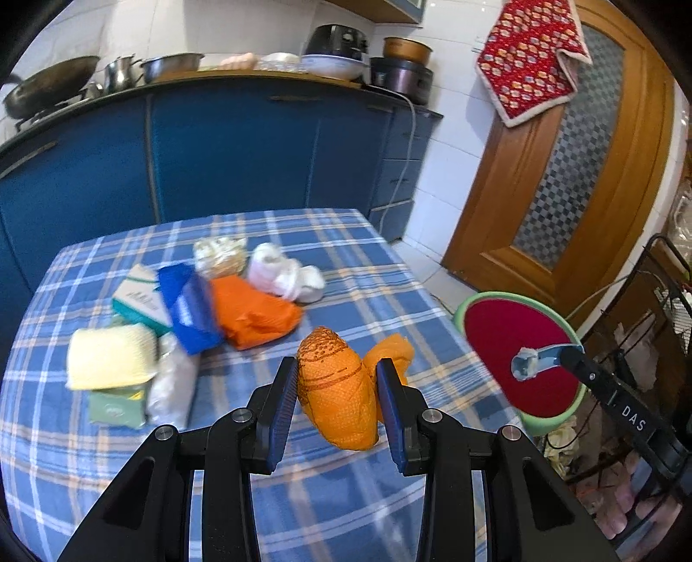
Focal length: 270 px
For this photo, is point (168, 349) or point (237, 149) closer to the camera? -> point (168, 349)
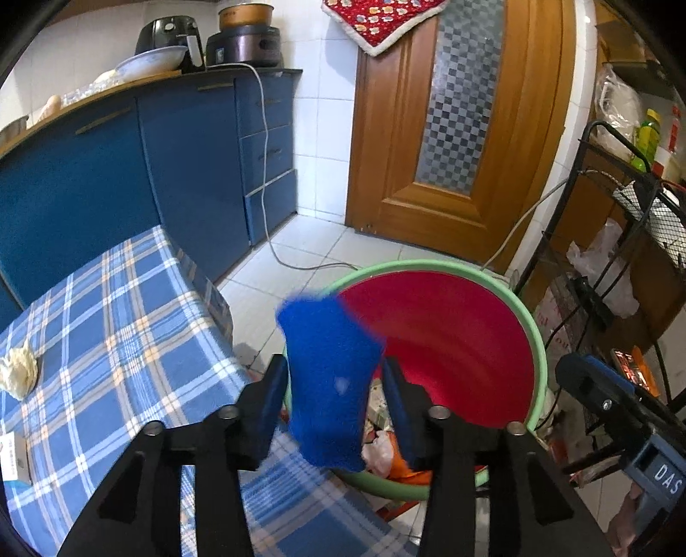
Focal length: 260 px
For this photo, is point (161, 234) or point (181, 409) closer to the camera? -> point (181, 409)
